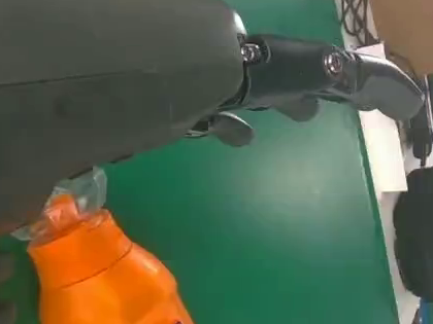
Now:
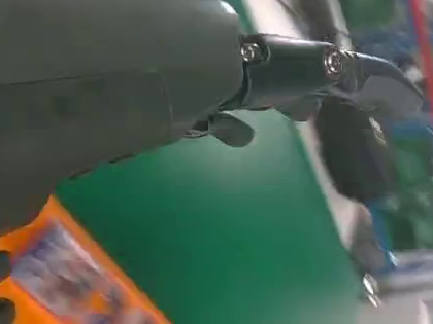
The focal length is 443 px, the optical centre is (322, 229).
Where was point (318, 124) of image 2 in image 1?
[397, 217]
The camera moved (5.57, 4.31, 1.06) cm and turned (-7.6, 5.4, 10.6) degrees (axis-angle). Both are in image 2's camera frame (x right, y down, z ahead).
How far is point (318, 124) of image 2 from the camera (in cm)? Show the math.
Match in image 1: (397, 217)
Lens distortion: small
Corrected for the turn = (397, 217) rotated by (7.6, -5.4, -10.6) degrees = (347, 149)
Parallax in x = 347 - 318 = 29 px
Pixels from centre = 347 - 322 = 25 px
Depth = (focal length * move right - pixels from centre * move ahead) / parallax = (443 * 5.57 - 25 * 1.06) / 29 = (2467.51 - 26.5) / 29 = 2441.01 / 29 = 84.2 cm
